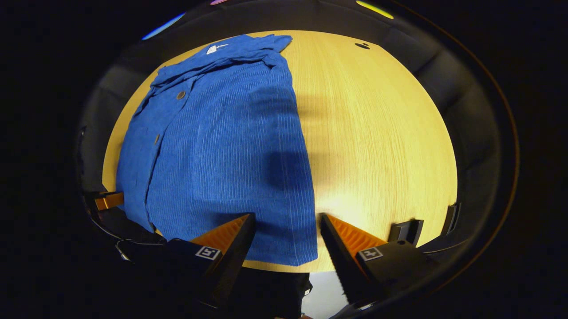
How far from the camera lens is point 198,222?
0.134 metres

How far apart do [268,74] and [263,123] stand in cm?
11.5

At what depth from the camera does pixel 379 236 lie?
12.3 cm

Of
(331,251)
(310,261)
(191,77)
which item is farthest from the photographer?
(191,77)

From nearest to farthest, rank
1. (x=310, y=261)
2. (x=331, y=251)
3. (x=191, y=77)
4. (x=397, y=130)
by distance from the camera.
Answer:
(x=331, y=251)
(x=310, y=261)
(x=397, y=130)
(x=191, y=77)

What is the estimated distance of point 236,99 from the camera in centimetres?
17.8

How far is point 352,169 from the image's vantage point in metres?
0.148

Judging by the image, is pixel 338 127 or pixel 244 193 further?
pixel 338 127

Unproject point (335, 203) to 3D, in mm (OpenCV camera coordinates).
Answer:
(54, 49, 139)

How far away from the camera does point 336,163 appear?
0.151 metres

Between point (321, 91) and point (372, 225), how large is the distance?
21.8 cm

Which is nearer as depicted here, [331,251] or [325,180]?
[331,251]

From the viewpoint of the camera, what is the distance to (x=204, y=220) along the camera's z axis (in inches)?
5.30

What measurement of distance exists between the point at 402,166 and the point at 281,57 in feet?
0.962

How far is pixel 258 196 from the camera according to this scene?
0.141m

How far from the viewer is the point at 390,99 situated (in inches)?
7.05

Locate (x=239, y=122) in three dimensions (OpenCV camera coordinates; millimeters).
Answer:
(-58, -59, 167)

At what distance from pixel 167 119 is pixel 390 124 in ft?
1.203

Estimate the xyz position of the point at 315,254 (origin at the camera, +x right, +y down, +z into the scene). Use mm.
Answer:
(33, 115, 123)

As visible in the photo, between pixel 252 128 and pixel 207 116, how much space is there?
7.8 cm

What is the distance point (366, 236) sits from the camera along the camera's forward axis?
0.088m

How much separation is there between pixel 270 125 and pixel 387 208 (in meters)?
0.184

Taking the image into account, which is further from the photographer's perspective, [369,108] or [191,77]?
[191,77]
